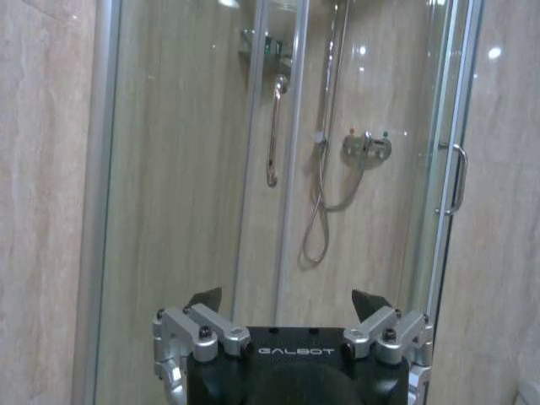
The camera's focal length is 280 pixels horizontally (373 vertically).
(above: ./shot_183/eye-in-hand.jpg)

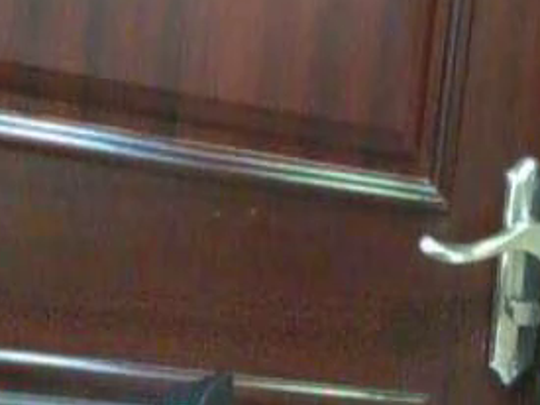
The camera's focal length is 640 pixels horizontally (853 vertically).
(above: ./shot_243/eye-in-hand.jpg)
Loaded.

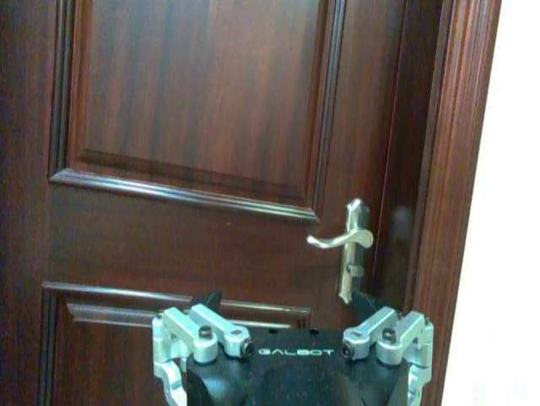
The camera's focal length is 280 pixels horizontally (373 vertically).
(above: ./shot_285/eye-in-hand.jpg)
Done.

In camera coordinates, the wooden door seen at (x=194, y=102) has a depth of 45 cm.
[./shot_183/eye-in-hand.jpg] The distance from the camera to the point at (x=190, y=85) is 59 cm.
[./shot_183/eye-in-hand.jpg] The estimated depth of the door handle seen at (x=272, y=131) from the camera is 52 cm.
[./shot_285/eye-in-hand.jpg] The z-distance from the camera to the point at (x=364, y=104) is 49 cm.
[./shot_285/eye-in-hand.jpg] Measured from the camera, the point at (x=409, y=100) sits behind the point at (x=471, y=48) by 6 cm.
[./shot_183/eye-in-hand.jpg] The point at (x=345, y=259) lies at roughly 122 cm from the camera.
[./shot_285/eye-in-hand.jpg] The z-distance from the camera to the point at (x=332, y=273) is 50 cm.
